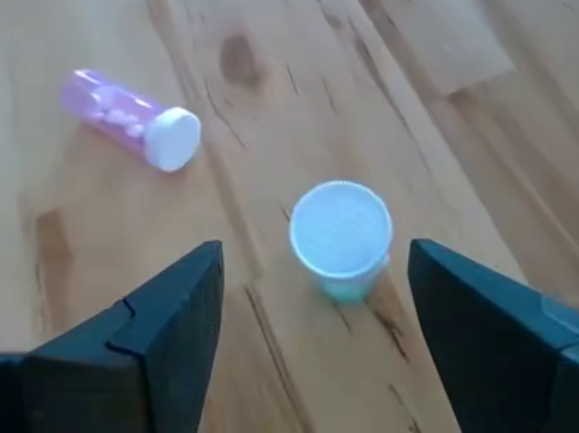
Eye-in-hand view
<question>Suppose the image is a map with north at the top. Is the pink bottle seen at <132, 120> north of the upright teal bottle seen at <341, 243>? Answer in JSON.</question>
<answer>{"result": "yes"}</answer>
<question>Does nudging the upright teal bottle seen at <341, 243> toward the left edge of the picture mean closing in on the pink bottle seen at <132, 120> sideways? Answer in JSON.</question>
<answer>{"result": "yes"}</answer>
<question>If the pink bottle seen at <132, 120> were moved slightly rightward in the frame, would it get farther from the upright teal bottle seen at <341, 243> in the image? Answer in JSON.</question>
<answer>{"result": "no"}</answer>
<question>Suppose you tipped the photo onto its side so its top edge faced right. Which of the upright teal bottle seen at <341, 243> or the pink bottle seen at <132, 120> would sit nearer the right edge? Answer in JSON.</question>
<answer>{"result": "the pink bottle"}</answer>
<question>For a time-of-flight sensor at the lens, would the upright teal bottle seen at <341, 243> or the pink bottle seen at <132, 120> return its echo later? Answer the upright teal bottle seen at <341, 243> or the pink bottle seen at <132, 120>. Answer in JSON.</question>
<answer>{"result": "the pink bottle"}</answer>
